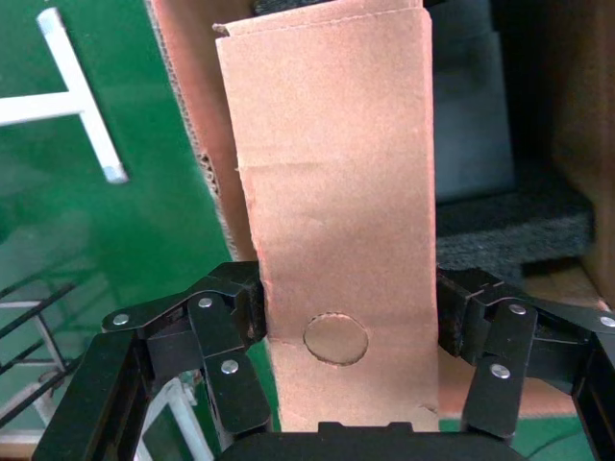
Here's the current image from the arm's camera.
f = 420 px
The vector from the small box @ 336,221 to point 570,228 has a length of 354 mm.
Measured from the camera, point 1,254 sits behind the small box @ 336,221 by 1519 mm.
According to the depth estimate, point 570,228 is 386 mm from the camera.
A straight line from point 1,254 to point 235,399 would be 1963 mm long.
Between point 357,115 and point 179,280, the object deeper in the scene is point 179,280.
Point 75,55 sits 1210 mm from the camera.
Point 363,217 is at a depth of 120 mm.
